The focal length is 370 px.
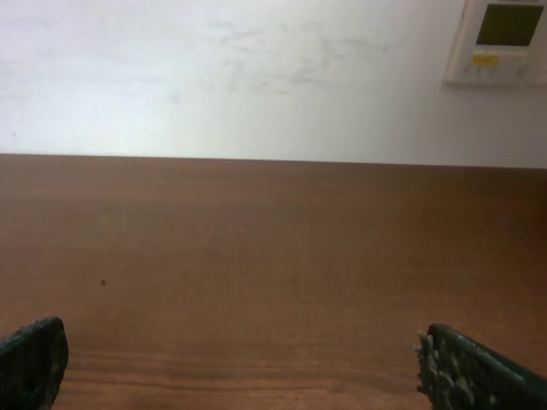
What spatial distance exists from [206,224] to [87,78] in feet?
1.021

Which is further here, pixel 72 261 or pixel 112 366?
pixel 72 261

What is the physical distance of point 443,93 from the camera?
0.606m

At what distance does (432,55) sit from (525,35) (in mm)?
136

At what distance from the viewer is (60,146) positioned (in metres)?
0.588

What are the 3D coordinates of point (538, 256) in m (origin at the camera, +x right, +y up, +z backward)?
(0.303, -0.059, -0.442)

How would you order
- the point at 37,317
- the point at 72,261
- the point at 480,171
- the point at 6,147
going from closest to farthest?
the point at 37,317
the point at 72,261
the point at 6,147
the point at 480,171

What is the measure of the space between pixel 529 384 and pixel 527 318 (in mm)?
351

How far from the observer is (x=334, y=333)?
0.317 m

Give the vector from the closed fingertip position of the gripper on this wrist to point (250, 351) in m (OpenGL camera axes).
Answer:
(-0.012, -0.082, -0.198)

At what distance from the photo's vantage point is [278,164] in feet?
2.025

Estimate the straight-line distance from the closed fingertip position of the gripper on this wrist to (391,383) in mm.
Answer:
230

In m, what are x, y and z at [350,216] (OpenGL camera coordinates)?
(0.099, -0.015, -0.488)

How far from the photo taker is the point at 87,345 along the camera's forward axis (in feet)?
0.925

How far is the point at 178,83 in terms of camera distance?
55.7 cm

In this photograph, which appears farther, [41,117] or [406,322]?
[41,117]

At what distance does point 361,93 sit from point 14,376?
1.950 feet

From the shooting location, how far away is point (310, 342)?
1.005 feet

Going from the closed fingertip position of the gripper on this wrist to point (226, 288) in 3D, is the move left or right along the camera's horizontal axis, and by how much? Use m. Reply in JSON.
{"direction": "left", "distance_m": 0.039}

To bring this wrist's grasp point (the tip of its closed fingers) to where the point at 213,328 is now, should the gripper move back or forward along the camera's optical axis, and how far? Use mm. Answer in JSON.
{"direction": "forward", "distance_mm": 214}

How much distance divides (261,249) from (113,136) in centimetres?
34.6

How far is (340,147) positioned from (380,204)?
0.497 feet

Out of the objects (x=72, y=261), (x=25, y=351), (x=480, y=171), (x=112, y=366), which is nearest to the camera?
(x=25, y=351)

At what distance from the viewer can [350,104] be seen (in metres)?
0.599

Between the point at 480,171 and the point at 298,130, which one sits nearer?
the point at 298,130

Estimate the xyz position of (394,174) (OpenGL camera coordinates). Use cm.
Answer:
(19.7, 4.9, -61.8)

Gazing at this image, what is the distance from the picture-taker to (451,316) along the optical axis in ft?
1.138
